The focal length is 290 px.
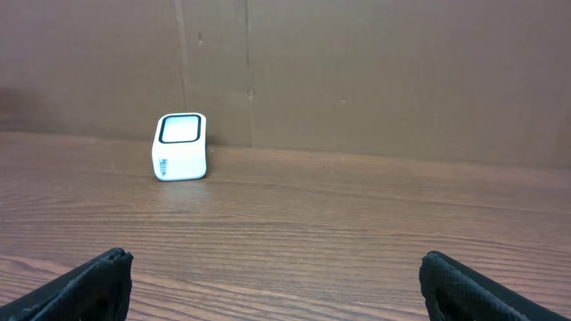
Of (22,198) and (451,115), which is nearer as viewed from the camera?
(22,198)

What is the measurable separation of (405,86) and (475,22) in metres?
0.147

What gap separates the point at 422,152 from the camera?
602 millimetres

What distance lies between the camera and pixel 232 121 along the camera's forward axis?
64.6cm

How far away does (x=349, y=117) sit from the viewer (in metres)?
0.598

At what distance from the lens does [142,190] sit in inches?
19.18

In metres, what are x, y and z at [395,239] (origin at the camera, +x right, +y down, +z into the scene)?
(0.149, 0.106, 0.382)

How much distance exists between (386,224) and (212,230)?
0.245 meters

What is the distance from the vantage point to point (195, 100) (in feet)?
2.099

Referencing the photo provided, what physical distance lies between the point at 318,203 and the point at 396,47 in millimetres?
323

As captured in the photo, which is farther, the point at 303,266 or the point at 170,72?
the point at 170,72

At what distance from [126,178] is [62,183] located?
107mm

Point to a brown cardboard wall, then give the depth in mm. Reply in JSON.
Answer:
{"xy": [375, 72], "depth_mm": 553}

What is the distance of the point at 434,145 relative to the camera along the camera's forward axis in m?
0.591

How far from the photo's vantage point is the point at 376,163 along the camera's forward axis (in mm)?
587

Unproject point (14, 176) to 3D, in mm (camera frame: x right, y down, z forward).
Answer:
(-492, 32, 526)

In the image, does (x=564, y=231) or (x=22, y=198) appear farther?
(x=22, y=198)

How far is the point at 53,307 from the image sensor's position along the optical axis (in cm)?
6.4
